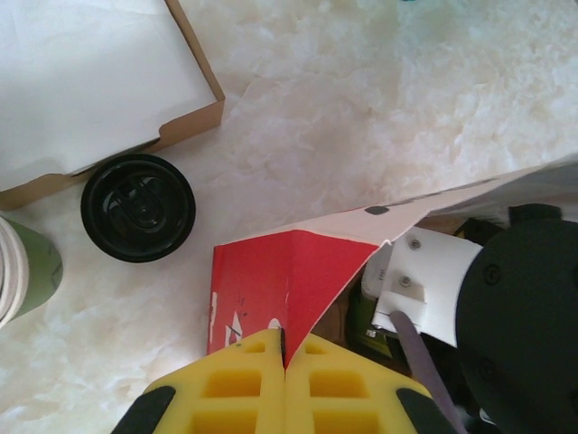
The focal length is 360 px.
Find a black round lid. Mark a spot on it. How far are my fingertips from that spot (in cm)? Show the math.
Where the fingertips would meet: at (286, 349), depth ≈ 9.4 cm
Black round lid: at (137, 208), depth ≈ 30.6 cm
Forward = object depth - fingertip depth = 30.6 - 9.4 = 21.2 cm
Right of the fingertips ≈ -12.6 cm
Down from the fingertips ≈ -4.4 cm
Total distance = sqrt(forward^2 + right^2 + down^2) = sqrt(21.2^2 + (-12.6)^2 + (-4.4)^2) = 25.1 cm
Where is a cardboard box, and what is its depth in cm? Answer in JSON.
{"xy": [183, 127], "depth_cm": 30.9}
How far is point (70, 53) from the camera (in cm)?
30.0
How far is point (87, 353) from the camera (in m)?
0.301
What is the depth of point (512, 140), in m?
0.438
